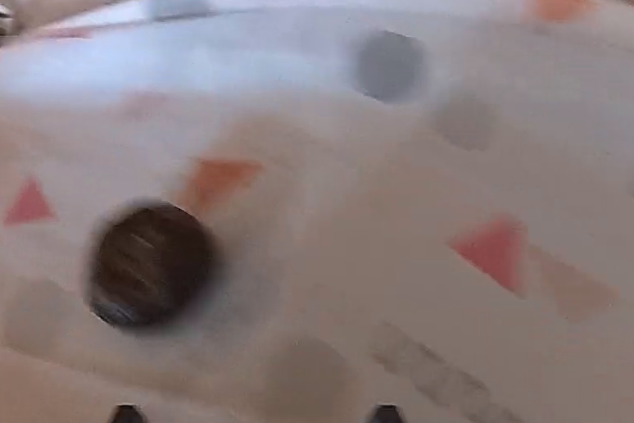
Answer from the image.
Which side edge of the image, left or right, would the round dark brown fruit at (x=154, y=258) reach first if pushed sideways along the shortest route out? Left.
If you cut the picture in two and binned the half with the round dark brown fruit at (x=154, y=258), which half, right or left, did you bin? Left.
